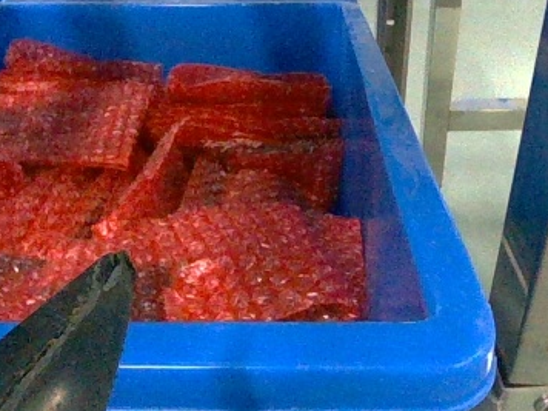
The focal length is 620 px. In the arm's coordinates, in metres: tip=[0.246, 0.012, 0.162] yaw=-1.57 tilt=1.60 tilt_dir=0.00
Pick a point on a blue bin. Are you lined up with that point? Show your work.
Blue bin: pixel (284, 348)
Spot straight below the gripper: below the image
Gap right in the image ≈ -0.019 m
Gap up in the image ≈ 0.028 m
Image right, in the arm's axes = (cos(yaw), sin(yaw)) = (cos(-1.57), sin(-1.57)) = (0.001, -1.000)
Image up, in the arm's axes = (-sin(yaw), cos(yaw)) = (1.000, 0.001)
Move = gap right × image right + gap up × image up = -0.019 × (0.001, -1.000) + 0.028 × (1.000, 0.001) = (0.028, 0.019) m
Goal = tip + move = (0.246, 0.012) + (0.028, 0.019) = (0.274, 0.031) m
Distance to move = √(0.028² + 0.019²) = 0.034 m
Lined up (within 0.02 m)? 0.034 ≥ 0.02, so no
